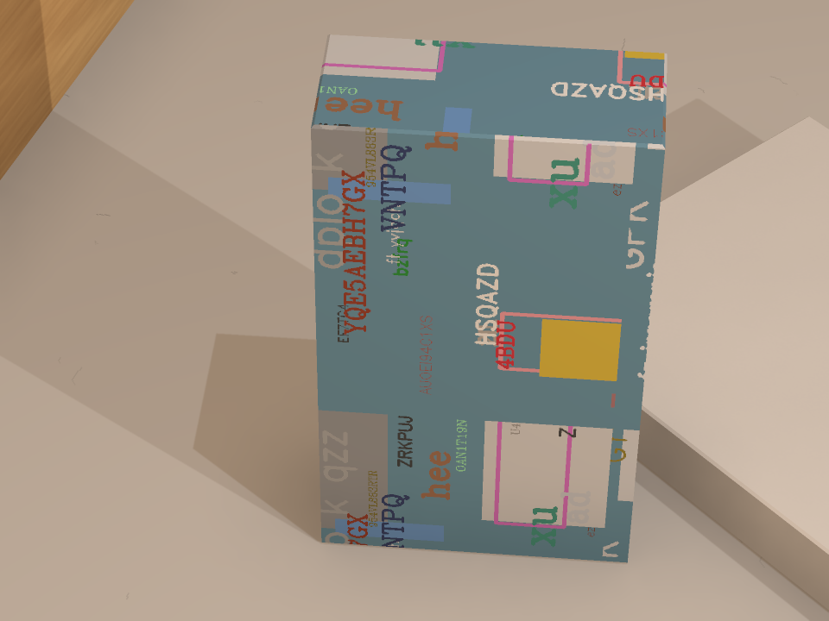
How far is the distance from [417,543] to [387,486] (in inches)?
1.03

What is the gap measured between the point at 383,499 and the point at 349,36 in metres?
0.147

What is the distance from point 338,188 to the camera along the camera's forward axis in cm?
70.4

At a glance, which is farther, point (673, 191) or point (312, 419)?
point (673, 191)

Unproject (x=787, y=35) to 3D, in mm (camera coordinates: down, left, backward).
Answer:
(-103, -140, -990)

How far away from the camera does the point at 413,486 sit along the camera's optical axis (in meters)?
0.779

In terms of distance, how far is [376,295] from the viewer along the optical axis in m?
0.729

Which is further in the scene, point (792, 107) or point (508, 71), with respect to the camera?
point (792, 107)

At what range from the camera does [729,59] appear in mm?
979

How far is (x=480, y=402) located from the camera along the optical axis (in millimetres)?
753

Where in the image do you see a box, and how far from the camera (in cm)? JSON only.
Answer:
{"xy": [484, 291], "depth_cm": 72.5}

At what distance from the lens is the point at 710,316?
841 mm

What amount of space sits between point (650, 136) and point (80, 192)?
29.3 centimetres

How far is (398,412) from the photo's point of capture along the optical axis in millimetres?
759

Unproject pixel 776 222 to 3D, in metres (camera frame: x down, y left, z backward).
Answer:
(-0.029, -0.120, -0.875)

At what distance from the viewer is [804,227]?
873 mm

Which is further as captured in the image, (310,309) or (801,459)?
(310,309)

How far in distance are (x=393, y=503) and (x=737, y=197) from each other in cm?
17.9
